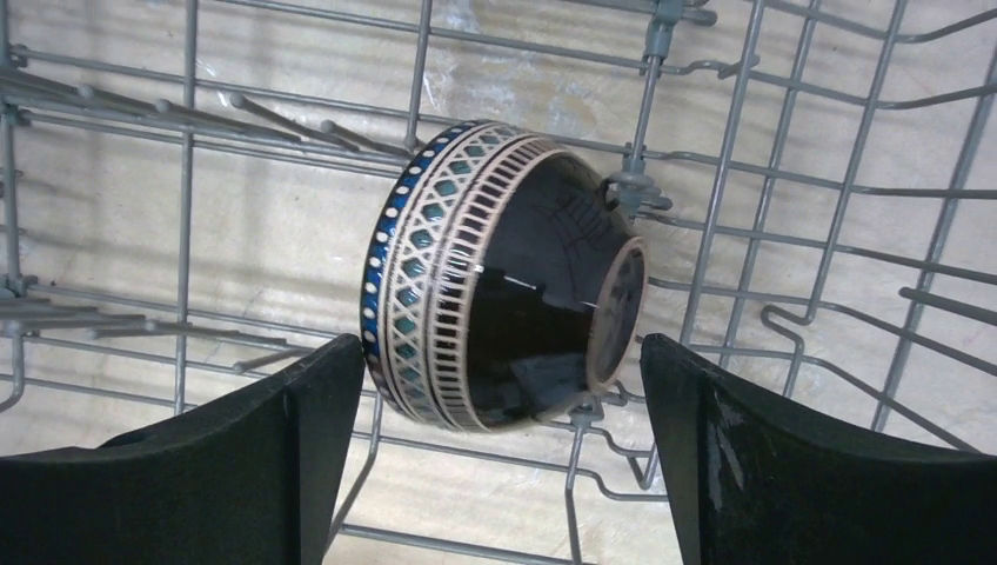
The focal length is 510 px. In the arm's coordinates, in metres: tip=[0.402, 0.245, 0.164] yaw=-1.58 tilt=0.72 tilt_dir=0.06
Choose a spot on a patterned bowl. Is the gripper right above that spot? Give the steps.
Patterned bowl: pixel (507, 267)
Where the gripper would land: (502, 343)
Gap right in the image ≈ 0.002 m
Gap up in the image ≈ 0.023 m
Image right, in the arm's axes = (cos(yaw), sin(yaw)) = (cos(-1.58), sin(-1.58)) = (-0.009, -1.000)
Image up, in the arm's axes = (-sin(yaw), cos(yaw)) = (1.000, -0.009)
Move = gap right × image right + gap up × image up = 0.002 × (-0.009, -1.000) + 0.023 × (1.000, -0.009) = (0.023, -0.002) m
New position = tip + move = (0.402, 0.245) + (0.023, -0.002) = (0.425, 0.243) m
Distance to move = √(0.023² + (-0.002)²) = 0.023 m
Lined up (within 0.02 m)? 0.023 ≥ 0.02, so no
